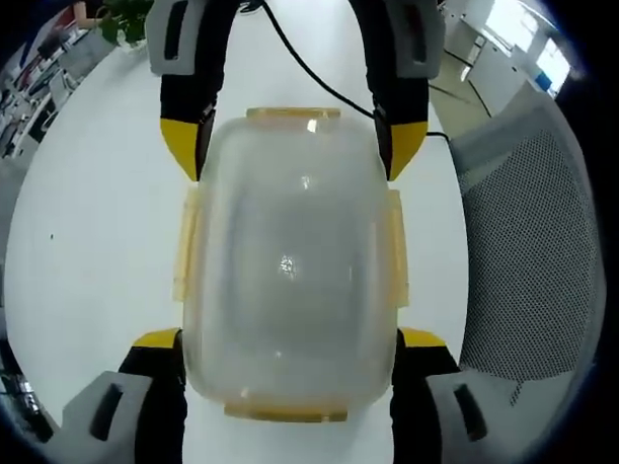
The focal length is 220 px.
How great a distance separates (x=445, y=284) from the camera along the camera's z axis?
0.171m

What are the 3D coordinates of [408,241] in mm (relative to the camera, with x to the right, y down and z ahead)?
(90, 9, 180)

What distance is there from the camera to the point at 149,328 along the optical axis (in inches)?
5.72

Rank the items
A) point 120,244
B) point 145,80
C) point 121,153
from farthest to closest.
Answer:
1. point 145,80
2. point 121,153
3. point 120,244

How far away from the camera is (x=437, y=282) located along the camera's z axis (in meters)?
0.171

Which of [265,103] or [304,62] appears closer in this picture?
[265,103]

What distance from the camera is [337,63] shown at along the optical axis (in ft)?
0.831

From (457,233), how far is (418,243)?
0.055 metres

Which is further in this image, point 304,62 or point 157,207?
point 304,62

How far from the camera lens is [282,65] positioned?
24.6cm

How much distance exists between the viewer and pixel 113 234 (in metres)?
0.167

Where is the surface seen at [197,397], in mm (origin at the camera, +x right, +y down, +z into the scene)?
(-99, 152, 130)

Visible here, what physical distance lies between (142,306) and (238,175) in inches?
6.18

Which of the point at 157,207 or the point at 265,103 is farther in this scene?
the point at 265,103

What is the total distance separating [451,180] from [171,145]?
0.262 metres

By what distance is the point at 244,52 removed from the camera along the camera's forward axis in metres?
0.261

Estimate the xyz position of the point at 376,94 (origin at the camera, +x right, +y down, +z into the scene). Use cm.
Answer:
(3.3, -6.6, 8.4)

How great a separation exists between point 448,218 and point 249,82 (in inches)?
11.66

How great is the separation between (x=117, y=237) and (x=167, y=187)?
0.087m

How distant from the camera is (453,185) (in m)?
0.201

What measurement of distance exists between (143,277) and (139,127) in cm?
22.3

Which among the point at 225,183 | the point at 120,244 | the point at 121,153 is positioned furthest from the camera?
the point at 121,153

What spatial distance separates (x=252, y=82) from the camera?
23.1cm
